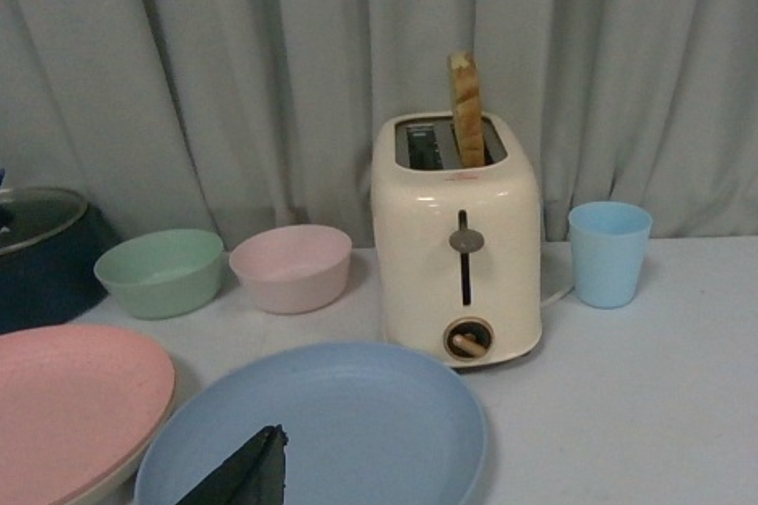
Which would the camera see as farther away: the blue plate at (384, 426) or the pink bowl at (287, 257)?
The pink bowl lies farther out.
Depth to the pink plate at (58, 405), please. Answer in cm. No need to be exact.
50 cm from the camera.
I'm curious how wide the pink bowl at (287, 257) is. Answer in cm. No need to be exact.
About 11 cm, judging by the image.
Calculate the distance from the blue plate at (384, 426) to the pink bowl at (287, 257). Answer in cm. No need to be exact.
The distance is about 28 cm.
